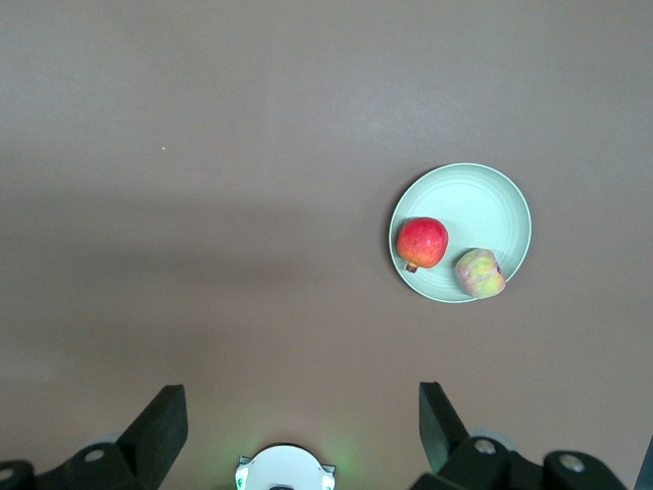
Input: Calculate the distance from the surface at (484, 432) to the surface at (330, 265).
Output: I get 0.429 metres.
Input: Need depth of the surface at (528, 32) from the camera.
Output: About 0.567 metres from the camera.
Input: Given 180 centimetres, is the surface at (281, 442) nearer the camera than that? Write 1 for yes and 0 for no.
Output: 1
